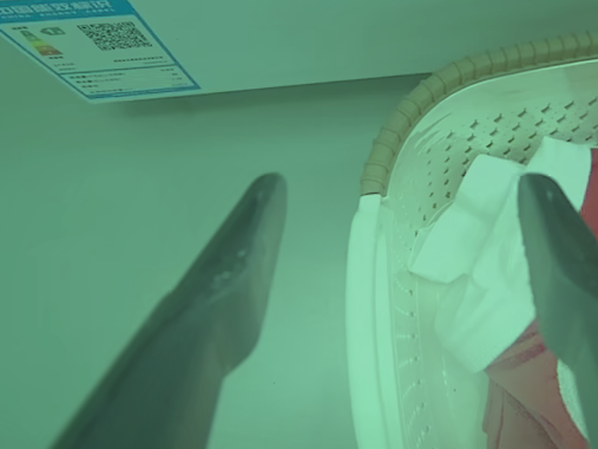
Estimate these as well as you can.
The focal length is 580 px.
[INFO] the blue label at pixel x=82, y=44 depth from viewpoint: 33.9 cm
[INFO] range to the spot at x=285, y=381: 37.4 cm
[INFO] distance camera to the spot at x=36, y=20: 31.7 cm
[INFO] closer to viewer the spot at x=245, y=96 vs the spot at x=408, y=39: the spot at x=408, y=39
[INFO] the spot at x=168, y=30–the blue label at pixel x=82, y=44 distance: 5.1 cm
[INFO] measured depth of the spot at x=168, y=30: 32.7 cm
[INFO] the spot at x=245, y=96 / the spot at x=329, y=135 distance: 6.9 cm
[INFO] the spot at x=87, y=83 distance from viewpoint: 38.3 cm
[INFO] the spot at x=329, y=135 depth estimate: 40.6 cm
